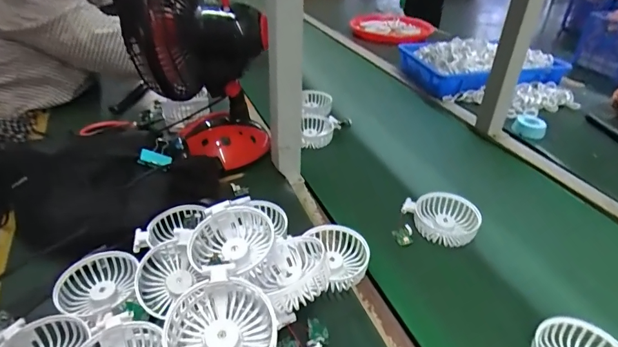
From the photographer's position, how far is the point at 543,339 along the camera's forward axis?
0.415m

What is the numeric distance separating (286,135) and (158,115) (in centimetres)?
35.0

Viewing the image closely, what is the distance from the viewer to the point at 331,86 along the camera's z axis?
1161 mm

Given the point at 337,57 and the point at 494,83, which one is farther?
the point at 337,57

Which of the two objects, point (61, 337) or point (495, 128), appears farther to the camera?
point (495, 128)

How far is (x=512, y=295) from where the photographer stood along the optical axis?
54.8 centimetres

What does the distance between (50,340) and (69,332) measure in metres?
0.017

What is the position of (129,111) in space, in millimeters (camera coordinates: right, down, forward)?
(-381, -130, 841)

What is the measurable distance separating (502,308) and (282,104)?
42.9cm

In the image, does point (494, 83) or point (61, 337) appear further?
point (494, 83)

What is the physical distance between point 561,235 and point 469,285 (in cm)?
21.5

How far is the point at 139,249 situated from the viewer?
50.1 cm

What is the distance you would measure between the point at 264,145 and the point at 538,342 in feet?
1.624

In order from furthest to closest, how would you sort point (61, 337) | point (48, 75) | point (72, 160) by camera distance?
point (48, 75)
point (72, 160)
point (61, 337)

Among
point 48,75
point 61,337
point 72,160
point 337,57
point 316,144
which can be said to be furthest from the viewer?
point 337,57

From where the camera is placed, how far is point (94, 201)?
56.8 cm

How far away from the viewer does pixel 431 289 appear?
0.578m

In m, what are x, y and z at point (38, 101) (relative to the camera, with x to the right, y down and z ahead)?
(-0.577, -0.153, 0.846)

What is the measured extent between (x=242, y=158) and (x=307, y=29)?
0.615 meters

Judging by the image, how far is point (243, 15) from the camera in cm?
57.2

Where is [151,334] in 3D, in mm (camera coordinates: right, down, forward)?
(-156, 159, 393)

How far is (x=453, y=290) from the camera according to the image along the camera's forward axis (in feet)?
1.871

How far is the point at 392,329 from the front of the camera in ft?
1.418
